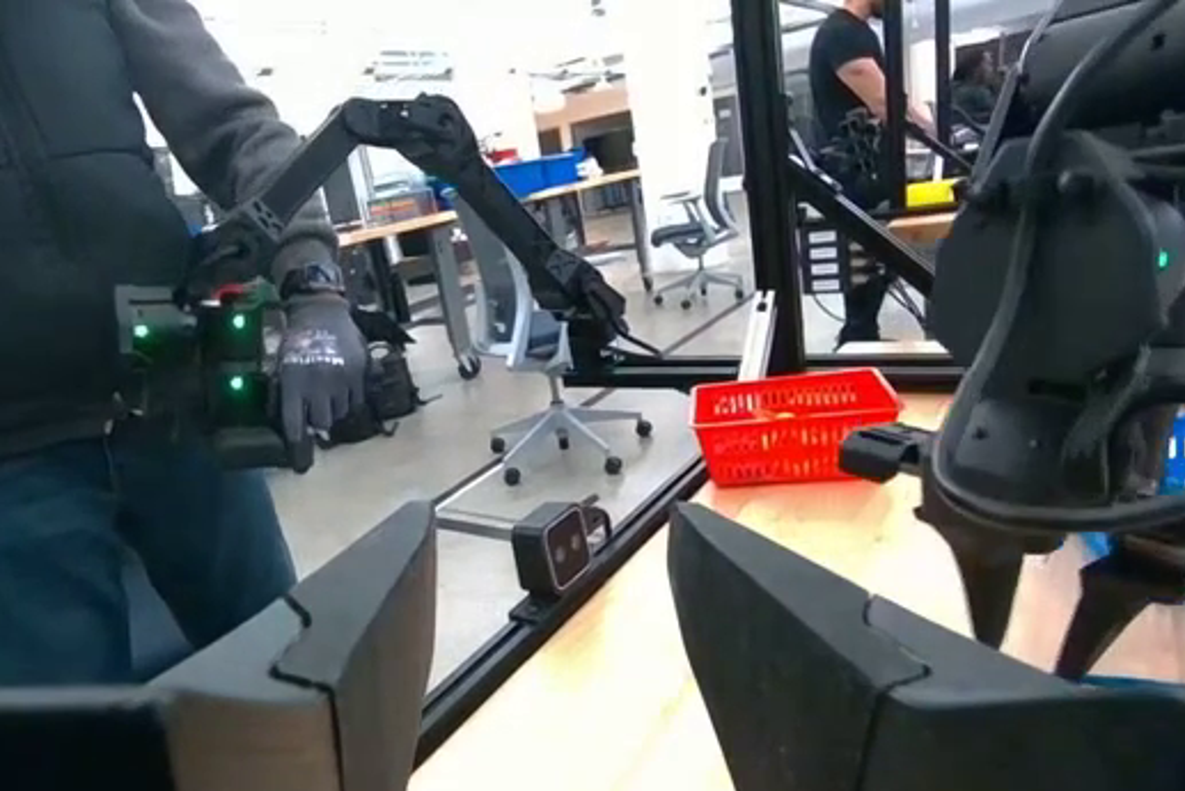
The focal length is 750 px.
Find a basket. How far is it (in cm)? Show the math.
Pixel: (773, 425)
Opposite edges: (696, 439), (895, 419)
Span in the image = √((895 - 696)² + (439 - 419)²) = 200 px
Real span ≈ 14.2 cm
Distance = focal length × real span / span in the image = 750 × 14.2 / 200 = 53.2 cm
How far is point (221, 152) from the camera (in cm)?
63.9
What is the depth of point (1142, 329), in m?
0.218
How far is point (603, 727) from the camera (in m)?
0.340
